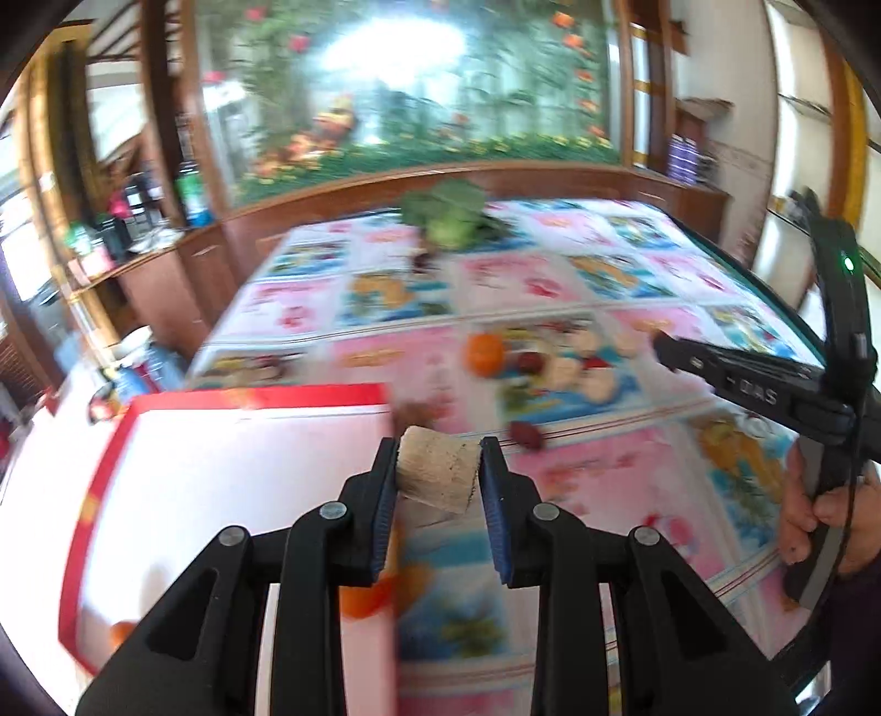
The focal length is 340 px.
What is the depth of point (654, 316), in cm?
30.1
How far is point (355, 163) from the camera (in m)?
1.086
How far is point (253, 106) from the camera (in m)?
0.861
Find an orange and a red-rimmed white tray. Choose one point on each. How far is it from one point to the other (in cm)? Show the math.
Orange: pixel (484, 351), depth ~ 24.6 cm
Red-rimmed white tray: pixel (188, 466), depth ~ 19.9 cm
Gap in the image plane ~ 24.1 cm
Depth gap = 24.6 - 19.9 = 4.7 cm
Straight-line distance = sqrt(gap in the image plane**2 + depth gap**2) = sqrt(24.1**2 + 4.7**2) = 24.6 cm
